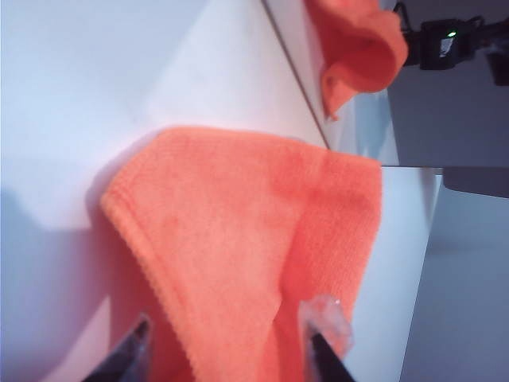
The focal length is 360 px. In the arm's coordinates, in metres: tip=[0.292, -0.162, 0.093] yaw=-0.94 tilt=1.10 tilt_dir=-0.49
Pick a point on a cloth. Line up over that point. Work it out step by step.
Cloth: pixel (364, 49)
Going straight down, the gripper lands at: (75, 287)
Offset right in the image ~ 0.218 m
Offset up in the image ~ 0.131 m
Image right, in the arm's axes = (cos(yaw), sin(yaw)) = (cos(-0.94), sin(-0.94)) = (0.590, -0.808)
Image up, in the arm's axes = (-sin(yaw), cos(yaw)) = (0.808, 0.590)
Move = offset right * image right + offset up * image up = 0.218 * (0.590, -0.808) + 0.131 * (0.808, 0.590) = (0.234, -0.099) m
New position = tip + move = (0.292, -0.162) + (0.234, -0.099) = (0.526, -0.261) m
Length of the move = sqrt(0.234**2 + (-0.099)**2) = 0.254 m
Lined up before the move (within 0.02 m)? 0.254 >= 0.02, so no
